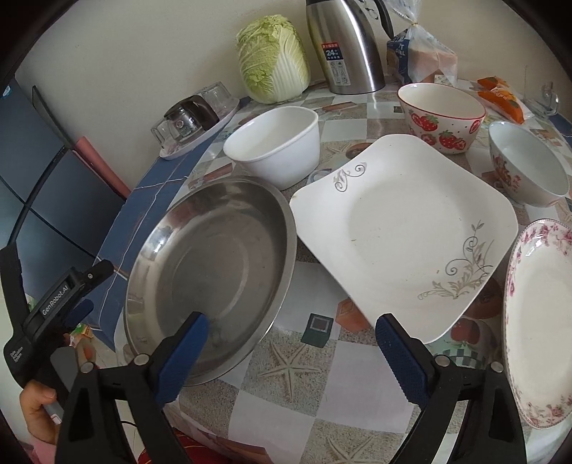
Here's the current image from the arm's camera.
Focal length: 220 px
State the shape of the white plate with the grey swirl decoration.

Square with rounded corners

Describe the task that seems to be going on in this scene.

Handling dishes on a table

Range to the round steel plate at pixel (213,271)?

23cm

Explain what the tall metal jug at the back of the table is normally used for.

It is normally used for holding and pouring hot drinks or water.

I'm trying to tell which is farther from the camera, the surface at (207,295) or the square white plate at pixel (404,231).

the surface at (207,295)

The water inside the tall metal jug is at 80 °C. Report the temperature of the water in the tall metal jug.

80 °C

